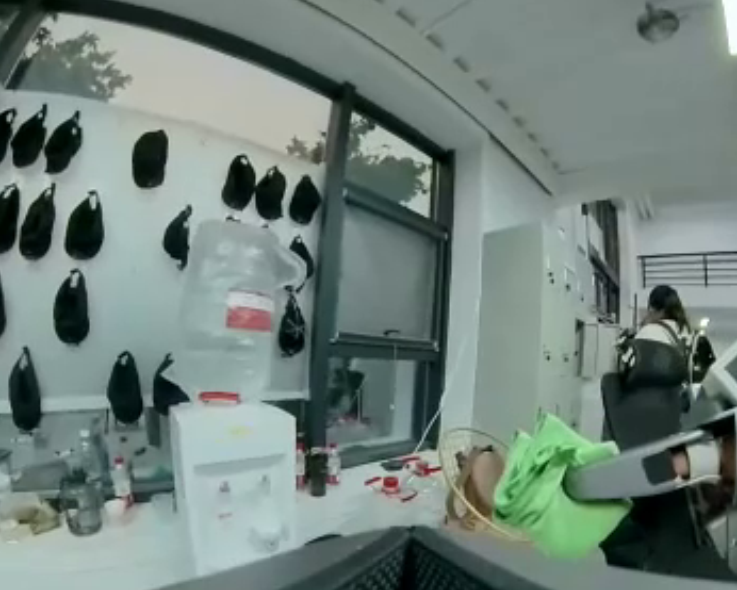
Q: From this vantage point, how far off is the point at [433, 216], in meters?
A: 2.3 metres
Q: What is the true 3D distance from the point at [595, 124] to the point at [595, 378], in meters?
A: 2.0 metres
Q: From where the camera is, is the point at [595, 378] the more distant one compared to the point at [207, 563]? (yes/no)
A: Yes
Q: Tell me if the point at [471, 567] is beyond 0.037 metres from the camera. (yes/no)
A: Yes
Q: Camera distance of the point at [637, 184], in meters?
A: 2.3 metres
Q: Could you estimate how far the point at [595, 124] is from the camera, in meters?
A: 2.1 metres
